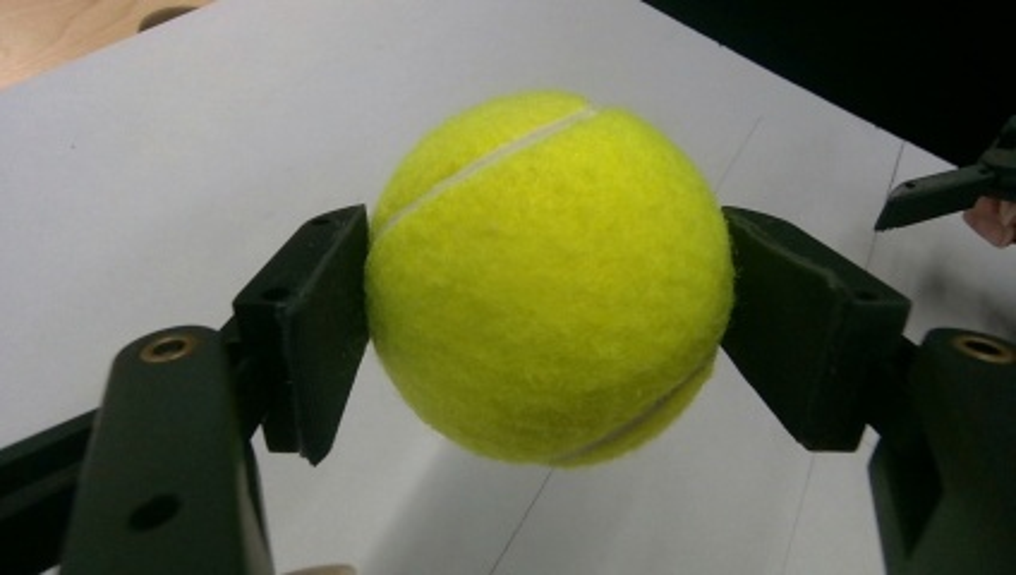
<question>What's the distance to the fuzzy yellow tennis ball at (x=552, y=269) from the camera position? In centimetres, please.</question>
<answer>7.9</answer>
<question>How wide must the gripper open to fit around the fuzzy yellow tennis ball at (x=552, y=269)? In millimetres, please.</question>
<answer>66</answer>
